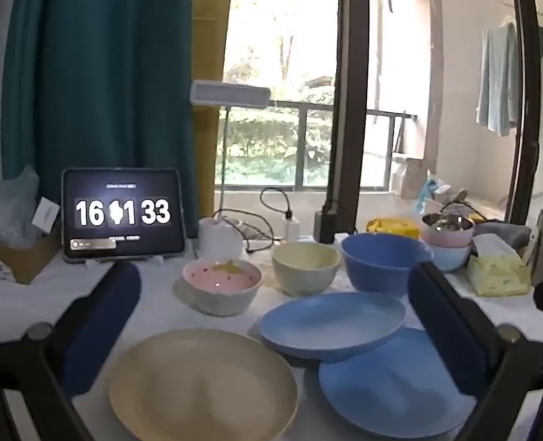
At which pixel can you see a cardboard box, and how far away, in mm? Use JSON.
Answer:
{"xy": [16, 254], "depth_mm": 402}

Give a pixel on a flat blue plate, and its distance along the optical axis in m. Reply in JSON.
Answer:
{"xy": [394, 386], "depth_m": 0.320}

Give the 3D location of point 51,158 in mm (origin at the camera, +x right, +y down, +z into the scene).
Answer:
(-480, -117, 577)

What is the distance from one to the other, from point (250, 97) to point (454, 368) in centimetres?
58.0

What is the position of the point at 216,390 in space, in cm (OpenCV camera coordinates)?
(-5.9, 19.0, 32.0)

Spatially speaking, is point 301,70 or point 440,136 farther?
point 440,136

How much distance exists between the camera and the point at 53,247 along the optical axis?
0.520 meters

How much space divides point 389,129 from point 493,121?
3.073 ft

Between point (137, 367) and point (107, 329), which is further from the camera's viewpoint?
point (137, 367)

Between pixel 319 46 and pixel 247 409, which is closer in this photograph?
pixel 247 409

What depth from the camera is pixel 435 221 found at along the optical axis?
0.638m

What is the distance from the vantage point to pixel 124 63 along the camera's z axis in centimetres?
55.2

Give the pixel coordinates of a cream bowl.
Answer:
(306,268)

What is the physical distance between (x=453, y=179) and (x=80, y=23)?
278.3 cm

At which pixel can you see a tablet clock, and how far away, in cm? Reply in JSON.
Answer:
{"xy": [123, 213], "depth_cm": 58.2}

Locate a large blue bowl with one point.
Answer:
[382, 261]

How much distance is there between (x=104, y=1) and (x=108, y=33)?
73 millimetres

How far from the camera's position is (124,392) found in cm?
27.5

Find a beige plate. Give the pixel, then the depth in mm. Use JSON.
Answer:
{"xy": [203, 392], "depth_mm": 314}

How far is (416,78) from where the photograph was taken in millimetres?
2221

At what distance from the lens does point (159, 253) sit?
0.604m

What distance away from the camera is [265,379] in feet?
1.126

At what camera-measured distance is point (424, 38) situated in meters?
2.078
